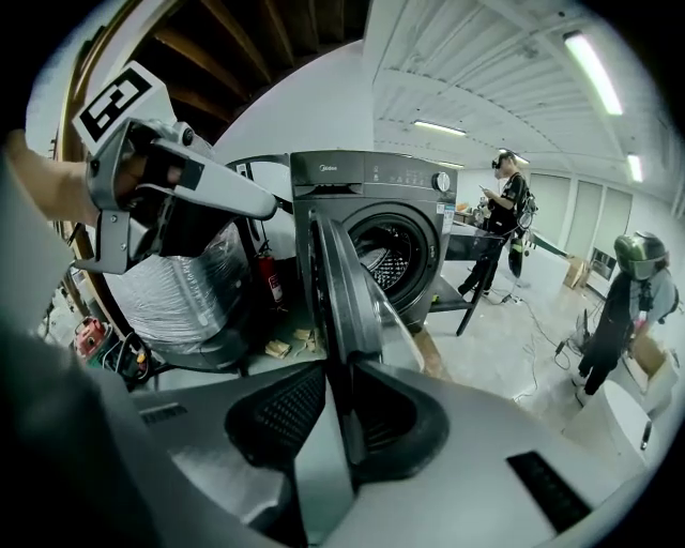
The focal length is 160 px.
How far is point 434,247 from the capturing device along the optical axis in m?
0.575

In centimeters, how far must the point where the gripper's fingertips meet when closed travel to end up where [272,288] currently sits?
95.0

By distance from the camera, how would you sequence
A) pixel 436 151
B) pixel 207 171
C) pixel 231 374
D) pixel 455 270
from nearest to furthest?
pixel 207 171 → pixel 231 374 → pixel 455 270 → pixel 436 151

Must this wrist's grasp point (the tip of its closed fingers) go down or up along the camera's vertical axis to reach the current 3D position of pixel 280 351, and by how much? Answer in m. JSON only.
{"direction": "down", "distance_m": 0.321}

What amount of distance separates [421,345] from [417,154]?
6.361 metres

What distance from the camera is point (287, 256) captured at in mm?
1267

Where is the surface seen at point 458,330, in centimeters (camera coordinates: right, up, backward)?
(98.0, -42.3, -115.8)

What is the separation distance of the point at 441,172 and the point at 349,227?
0.368m

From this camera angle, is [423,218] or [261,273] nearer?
[423,218]

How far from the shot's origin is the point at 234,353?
0.651 meters

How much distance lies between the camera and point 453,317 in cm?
134.3

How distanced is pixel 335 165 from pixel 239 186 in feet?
1.260

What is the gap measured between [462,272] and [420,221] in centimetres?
217.2

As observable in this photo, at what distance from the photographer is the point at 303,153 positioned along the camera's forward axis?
35.9 centimetres

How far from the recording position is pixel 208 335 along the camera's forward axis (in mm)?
570

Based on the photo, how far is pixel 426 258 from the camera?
59.9cm

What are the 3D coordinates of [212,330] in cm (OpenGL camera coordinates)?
(-56.8, -22.0, -58.2)

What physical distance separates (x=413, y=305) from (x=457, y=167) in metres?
6.824

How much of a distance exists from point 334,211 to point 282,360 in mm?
741

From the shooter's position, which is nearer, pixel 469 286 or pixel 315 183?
pixel 315 183

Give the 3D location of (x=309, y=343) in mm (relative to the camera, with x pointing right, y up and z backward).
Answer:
(-176, -346, -843)

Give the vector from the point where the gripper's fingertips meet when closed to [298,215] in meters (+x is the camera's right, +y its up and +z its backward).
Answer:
(-0.119, 0.237, -0.330)

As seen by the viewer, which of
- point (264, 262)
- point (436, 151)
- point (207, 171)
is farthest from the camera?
point (436, 151)

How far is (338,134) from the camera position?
126.8 centimetres

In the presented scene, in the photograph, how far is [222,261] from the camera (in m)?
0.644

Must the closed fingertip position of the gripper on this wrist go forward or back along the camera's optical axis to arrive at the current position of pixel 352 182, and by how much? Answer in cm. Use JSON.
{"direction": "forward", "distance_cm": 30.3}
